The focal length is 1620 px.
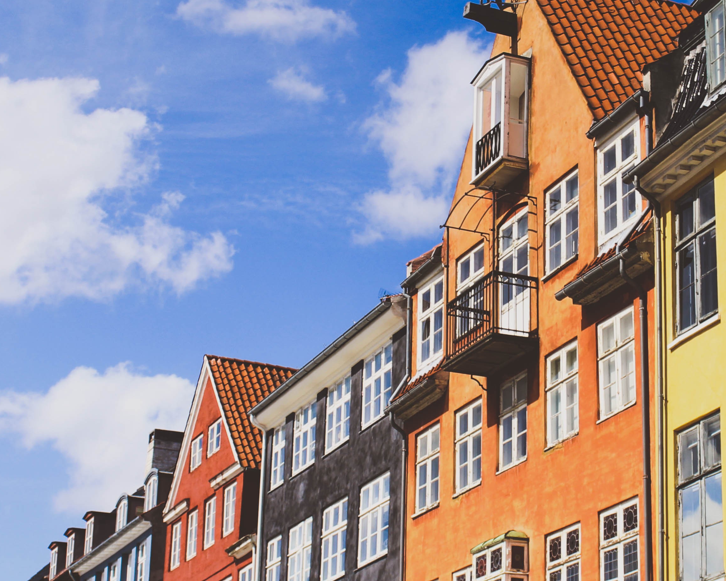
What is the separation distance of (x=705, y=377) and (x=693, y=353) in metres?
0.57

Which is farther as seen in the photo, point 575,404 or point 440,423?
point 440,423

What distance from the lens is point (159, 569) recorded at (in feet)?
162

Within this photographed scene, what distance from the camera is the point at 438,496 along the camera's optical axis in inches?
1209

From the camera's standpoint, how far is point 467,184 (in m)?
31.5

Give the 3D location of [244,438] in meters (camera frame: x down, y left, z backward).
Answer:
(4.03, 3.23, -44.23)

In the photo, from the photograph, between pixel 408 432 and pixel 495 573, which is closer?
pixel 495 573

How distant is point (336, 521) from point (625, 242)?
13869 millimetres

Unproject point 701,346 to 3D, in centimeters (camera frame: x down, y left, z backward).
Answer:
(75, -457, -2216)

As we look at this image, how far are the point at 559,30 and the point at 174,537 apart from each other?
24.7 meters

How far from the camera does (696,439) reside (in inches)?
866

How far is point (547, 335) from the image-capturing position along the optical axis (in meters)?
27.2

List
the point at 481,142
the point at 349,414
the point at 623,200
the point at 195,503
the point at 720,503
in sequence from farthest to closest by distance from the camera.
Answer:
1. the point at 195,503
2. the point at 349,414
3. the point at 481,142
4. the point at 623,200
5. the point at 720,503

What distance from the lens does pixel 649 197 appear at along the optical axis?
78.1 feet

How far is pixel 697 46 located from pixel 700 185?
2.38m

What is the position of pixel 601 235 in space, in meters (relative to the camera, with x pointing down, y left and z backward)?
(-0.88, -3.80, -26.02)

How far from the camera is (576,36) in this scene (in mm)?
29196

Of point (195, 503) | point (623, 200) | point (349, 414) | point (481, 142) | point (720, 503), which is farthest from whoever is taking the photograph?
point (195, 503)

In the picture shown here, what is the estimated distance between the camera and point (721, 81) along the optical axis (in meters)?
22.8

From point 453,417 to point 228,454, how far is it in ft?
49.6

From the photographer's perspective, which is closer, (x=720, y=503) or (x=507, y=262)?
(x=720, y=503)

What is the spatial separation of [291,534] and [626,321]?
16.0 meters

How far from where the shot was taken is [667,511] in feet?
73.3
